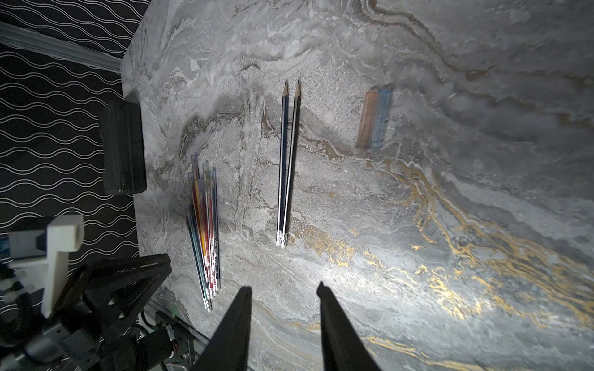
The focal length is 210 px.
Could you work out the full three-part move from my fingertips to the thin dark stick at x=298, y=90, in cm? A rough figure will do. Approximately 1 centimetre to the right, 7 centimetres up and 19 centimetres forward.
